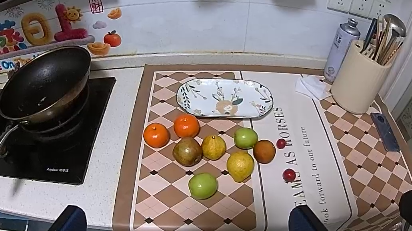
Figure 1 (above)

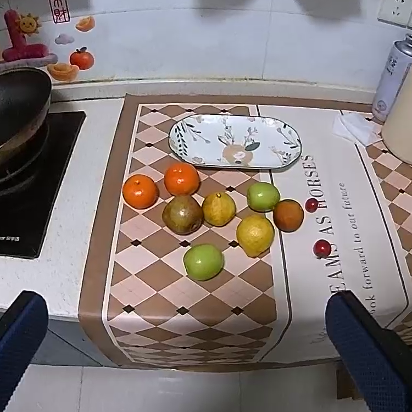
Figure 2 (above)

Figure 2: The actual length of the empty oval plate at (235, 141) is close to 11.4 inches.
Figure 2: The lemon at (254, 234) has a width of 2.5 inches.
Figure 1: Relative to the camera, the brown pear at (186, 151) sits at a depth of 21.8 inches.
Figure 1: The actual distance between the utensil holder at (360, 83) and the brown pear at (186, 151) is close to 22.1 inches.
